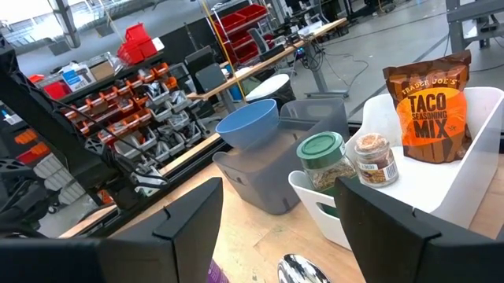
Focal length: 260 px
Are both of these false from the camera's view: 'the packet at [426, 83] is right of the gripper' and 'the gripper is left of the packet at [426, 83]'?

No.

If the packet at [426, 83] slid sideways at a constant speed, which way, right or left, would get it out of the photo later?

Left.

